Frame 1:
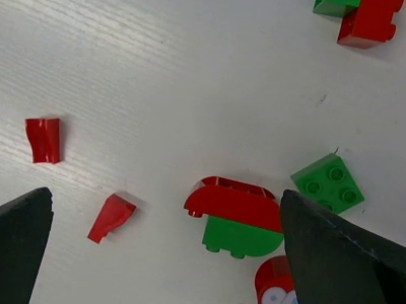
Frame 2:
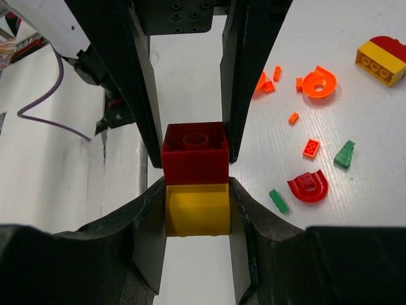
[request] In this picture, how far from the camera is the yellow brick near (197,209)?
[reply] approx. 0.119 metres
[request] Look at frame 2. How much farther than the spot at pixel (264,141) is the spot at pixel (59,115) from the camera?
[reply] approx. 0.259 metres
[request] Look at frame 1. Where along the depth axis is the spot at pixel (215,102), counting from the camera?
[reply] approx. 0.267 metres
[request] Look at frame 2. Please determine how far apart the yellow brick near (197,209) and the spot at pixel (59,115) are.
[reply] approx. 0.671 metres
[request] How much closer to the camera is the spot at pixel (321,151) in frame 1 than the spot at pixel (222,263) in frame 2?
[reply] 0.084 metres
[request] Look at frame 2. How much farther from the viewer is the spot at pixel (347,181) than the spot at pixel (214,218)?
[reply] approx. 0.207 metres
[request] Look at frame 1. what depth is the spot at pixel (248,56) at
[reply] approx. 0.263 metres
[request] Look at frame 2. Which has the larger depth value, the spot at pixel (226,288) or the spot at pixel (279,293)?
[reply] the spot at pixel (226,288)
